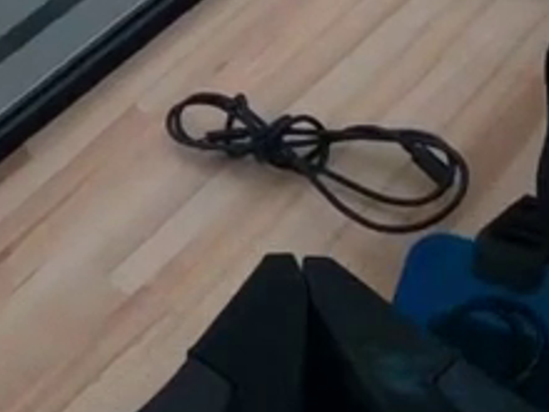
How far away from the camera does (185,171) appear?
551mm

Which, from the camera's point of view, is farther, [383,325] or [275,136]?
[275,136]

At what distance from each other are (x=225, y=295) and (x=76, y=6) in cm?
153.7

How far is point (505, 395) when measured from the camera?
70mm

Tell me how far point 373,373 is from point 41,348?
17.66 inches

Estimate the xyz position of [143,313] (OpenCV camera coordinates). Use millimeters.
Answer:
(-81, 65, 497)

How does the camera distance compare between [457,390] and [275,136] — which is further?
[275,136]

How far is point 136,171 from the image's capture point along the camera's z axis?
1.822 ft

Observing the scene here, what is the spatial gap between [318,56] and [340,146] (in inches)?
3.40

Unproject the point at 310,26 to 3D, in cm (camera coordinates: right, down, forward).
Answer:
(2.7, -13.7, 61.2)

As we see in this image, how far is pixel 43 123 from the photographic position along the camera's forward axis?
58.5 centimetres

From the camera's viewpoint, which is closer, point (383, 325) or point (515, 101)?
point (383, 325)

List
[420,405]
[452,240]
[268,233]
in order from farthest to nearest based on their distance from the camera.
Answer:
1. [268,233]
2. [452,240]
3. [420,405]

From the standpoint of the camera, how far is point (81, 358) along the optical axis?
48.5 centimetres

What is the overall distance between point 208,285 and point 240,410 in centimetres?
43.9

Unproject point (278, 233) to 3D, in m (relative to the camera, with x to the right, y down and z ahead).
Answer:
(0.002, 0.017, 0.516)

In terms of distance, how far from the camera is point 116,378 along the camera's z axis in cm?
47.6

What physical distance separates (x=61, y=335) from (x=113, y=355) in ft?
0.123

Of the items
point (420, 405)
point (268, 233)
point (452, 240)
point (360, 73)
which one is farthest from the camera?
point (360, 73)

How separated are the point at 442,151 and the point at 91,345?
0.817 ft

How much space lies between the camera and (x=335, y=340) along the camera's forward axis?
0.082 meters

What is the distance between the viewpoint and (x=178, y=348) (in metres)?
0.482

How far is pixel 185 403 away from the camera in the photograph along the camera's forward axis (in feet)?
0.220
